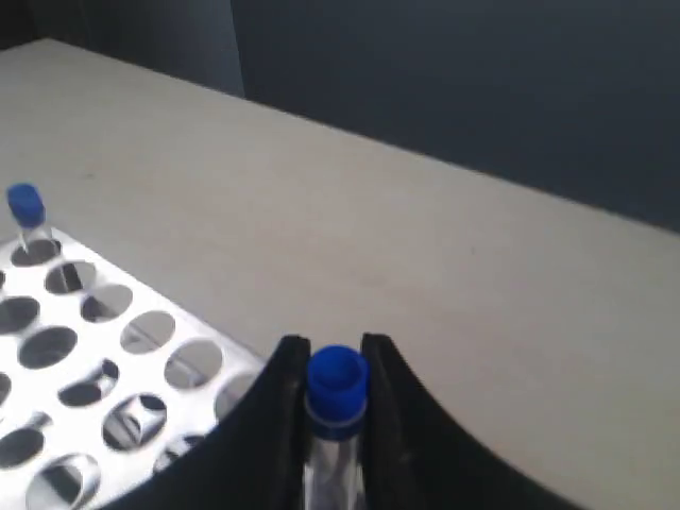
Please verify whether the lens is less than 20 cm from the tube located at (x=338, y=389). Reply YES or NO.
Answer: YES.
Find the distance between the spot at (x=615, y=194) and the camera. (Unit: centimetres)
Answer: 67.9
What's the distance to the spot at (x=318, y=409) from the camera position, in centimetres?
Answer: 9.5
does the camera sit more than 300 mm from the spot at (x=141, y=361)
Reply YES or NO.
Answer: NO.
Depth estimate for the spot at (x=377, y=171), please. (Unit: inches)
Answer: 18.5
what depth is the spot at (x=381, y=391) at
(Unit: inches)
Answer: 3.6
